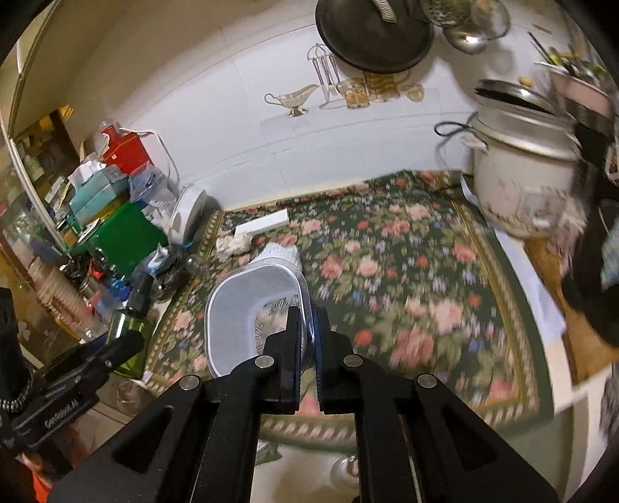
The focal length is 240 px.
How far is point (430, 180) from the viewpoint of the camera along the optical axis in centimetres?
49.1

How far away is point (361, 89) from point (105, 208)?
0.76 metres

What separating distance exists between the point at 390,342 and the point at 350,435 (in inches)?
5.70

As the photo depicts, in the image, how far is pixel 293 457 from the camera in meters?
0.23

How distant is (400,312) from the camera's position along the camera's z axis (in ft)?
1.12

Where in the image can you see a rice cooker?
(518, 182)

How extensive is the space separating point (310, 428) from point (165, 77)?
32.86 inches

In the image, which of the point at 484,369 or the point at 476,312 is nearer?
the point at 484,369

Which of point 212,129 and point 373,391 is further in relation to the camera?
point 212,129

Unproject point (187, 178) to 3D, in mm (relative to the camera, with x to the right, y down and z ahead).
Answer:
(-372, -248, 675)

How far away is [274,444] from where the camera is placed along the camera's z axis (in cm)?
25.2

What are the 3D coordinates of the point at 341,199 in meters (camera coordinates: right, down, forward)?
(0.102, -0.148, 0.621)

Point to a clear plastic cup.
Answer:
[252,310]

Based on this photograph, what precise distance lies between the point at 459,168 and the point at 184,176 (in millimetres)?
810

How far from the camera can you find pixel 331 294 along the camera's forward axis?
16.32 inches

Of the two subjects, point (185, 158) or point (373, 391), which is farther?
point (185, 158)

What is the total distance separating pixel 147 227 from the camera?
23.76 inches

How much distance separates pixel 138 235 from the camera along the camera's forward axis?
577 mm

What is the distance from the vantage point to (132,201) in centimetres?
51.7
